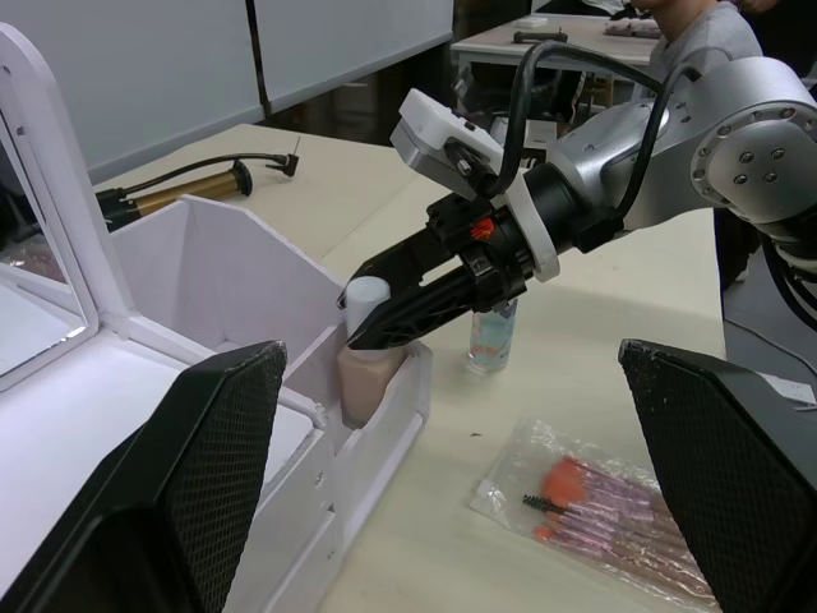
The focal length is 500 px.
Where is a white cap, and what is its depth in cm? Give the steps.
Position in the image: (367, 293)
Edges: (346, 289), (369, 312)
Span in the image = √((369 − 346)² + (312 − 289)²) = 33 px
True span ≈ 1.8 cm
Distance = focal length × true span / span in the image = 500 × 1.8 / 33 = 27.3 cm
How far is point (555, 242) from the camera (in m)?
0.262
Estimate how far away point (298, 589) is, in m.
0.230
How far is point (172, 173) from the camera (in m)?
0.619
